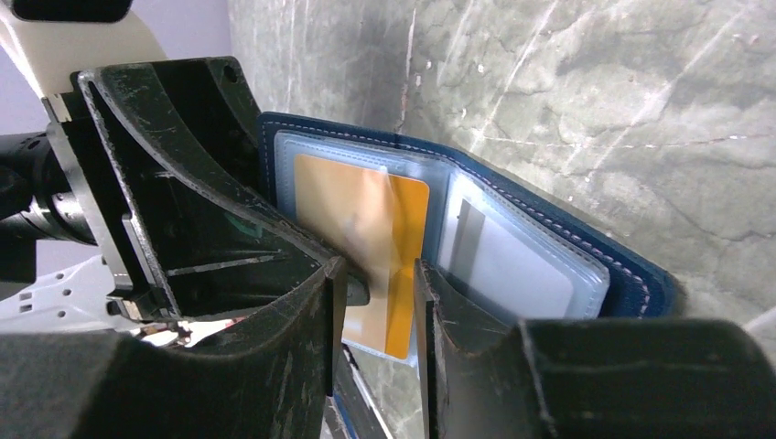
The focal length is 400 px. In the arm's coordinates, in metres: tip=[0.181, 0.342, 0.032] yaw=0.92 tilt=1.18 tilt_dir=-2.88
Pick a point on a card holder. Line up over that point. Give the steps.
Card holder: at (518, 255)
Where the gripper would land: (392, 264)
Offset right in the picture: about 0.049 m
Offset up in the picture: about 0.018 m
Picture right, in the arm's axes = (cos(yaw), sin(yaw)) = (cos(0.92), sin(0.92)) = (0.606, 0.796)
Picture up, in the arm's axes = (-sin(yaw), cos(yaw)) = (-0.796, 0.606)
Move = offset right * picture right + offset up * picture up = 0.049 * (0.606, 0.796) + 0.018 * (-0.796, 0.606) = (0.015, 0.050) m
Target = tip + move = (0.181, 0.342) + (0.015, 0.050) = (0.196, 0.392) m
Length of the move = sqrt(0.015^2 + 0.050^2) = 0.052 m
Already lined up (within 0.02 m)? 0.052 >= 0.02, so no
